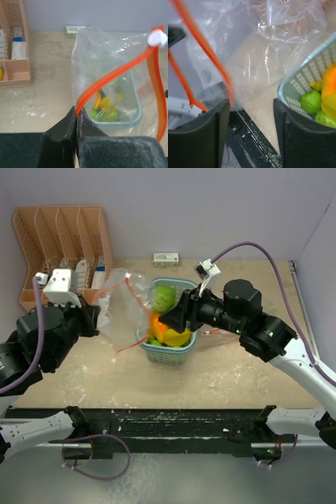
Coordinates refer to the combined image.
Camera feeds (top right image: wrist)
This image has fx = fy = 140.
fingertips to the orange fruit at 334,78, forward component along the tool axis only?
Estimated 15.9 centimetres.
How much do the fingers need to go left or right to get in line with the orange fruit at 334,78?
22.0 centimetres right or so.
